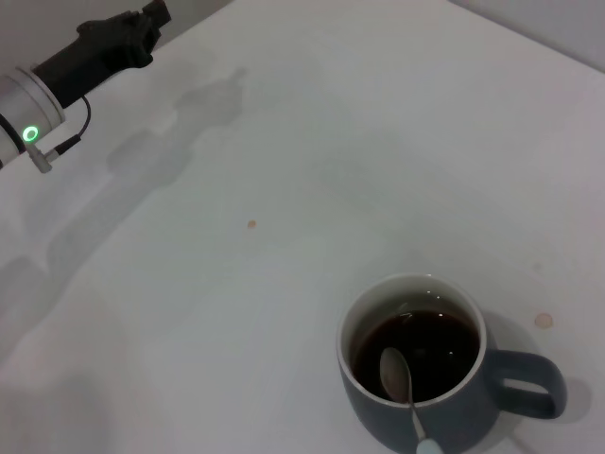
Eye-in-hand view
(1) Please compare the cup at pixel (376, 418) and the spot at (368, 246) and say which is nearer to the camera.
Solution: the cup at pixel (376, 418)
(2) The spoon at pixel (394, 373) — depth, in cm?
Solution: around 32 cm
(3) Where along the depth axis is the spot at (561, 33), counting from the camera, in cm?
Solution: around 49 cm
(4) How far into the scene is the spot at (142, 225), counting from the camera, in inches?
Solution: around 21 in
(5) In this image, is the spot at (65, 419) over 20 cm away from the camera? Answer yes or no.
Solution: yes
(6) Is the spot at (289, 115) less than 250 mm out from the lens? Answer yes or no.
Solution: no
